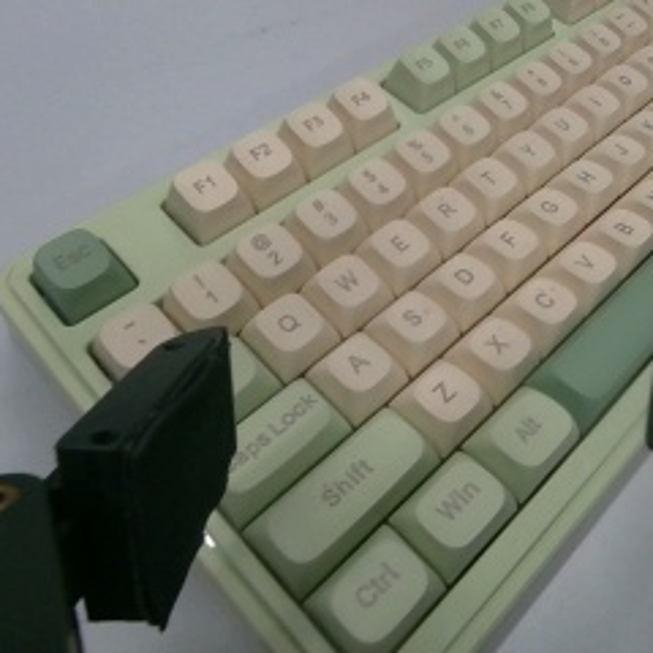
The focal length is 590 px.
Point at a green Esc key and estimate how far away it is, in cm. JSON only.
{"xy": [82, 278], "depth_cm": 13.9}
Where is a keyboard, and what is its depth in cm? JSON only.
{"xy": [561, 186], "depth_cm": 17.7}
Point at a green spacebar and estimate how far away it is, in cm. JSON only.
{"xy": [583, 376], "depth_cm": 14.1}
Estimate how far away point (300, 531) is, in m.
0.116
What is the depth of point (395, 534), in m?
0.119
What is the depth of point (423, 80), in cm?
19.0
